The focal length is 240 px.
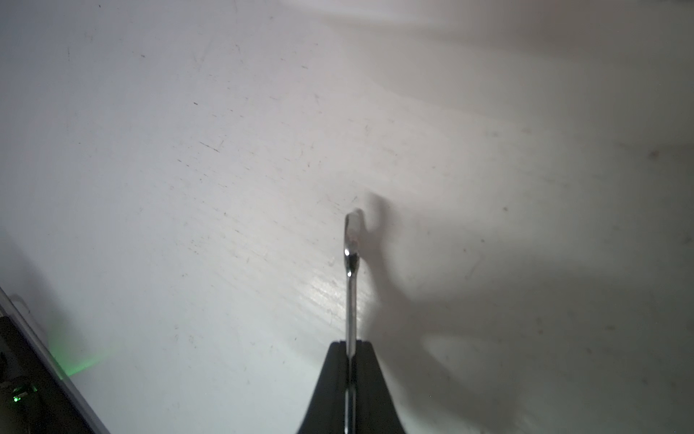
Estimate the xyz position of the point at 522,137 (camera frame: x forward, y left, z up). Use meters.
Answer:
(0.084, -0.061, 0.025)

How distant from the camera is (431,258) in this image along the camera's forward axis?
95mm

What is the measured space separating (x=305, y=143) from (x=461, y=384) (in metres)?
0.113

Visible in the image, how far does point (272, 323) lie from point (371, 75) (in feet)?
0.383

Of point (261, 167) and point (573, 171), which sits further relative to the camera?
point (261, 167)

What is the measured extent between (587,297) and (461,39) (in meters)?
0.093

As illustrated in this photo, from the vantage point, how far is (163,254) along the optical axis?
0.492 ft

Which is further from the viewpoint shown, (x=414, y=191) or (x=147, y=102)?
(x=147, y=102)

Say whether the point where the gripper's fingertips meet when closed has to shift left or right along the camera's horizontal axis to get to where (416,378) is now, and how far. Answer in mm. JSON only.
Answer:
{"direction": "right", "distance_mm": 28}

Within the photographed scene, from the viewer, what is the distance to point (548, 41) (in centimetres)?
8.0

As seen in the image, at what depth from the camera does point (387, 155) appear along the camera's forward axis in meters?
0.100

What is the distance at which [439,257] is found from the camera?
0.309 feet

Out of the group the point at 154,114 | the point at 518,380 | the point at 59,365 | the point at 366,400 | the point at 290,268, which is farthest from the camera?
the point at 59,365

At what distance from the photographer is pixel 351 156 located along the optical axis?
0.106 meters

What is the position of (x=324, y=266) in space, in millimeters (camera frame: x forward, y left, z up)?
(111, 10, -22)

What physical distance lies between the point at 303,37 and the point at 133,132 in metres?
0.133

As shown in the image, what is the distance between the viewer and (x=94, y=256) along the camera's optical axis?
175 mm

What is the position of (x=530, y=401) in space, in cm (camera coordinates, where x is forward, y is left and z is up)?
(8.5, -6.4, -6.0)

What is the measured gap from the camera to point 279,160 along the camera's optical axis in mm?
119

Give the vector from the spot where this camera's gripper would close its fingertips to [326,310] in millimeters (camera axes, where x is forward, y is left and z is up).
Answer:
(16, 9, 10)

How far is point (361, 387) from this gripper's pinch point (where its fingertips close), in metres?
0.027

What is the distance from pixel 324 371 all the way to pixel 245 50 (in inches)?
5.63

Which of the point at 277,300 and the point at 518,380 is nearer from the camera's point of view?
the point at 518,380

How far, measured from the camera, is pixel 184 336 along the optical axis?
0.143m

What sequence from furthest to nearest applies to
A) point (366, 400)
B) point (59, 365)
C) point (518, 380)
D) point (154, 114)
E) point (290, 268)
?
point (59, 365) > point (154, 114) > point (290, 268) > point (518, 380) > point (366, 400)

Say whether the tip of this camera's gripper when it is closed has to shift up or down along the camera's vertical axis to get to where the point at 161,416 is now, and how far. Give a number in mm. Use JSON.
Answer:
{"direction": "down", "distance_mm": 65}

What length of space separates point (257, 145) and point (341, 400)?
10.8 centimetres
